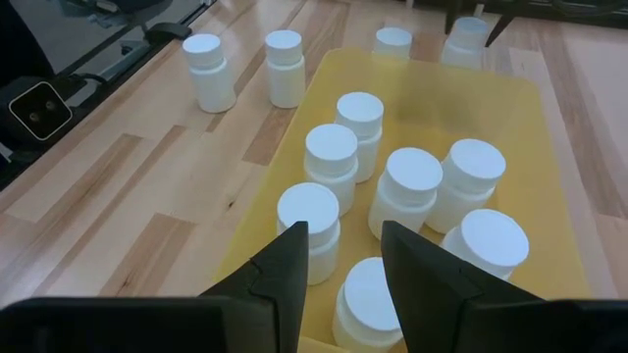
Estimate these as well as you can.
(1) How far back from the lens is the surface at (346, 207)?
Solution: 0.256 m.
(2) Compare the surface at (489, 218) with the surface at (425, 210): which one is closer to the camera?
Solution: It's the surface at (489, 218).
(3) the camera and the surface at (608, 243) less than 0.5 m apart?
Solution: Yes
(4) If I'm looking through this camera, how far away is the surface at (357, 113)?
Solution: Estimated at 0.235 m.
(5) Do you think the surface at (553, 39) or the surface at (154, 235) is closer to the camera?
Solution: The nearer one is the surface at (154, 235).
